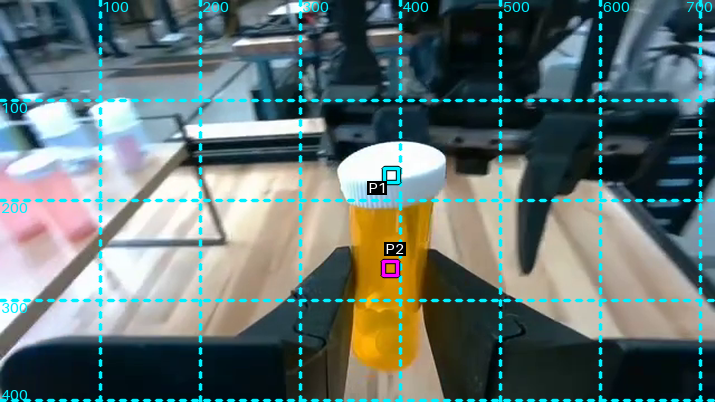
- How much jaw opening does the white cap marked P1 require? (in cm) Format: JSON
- {"answer_cm": 2.6}
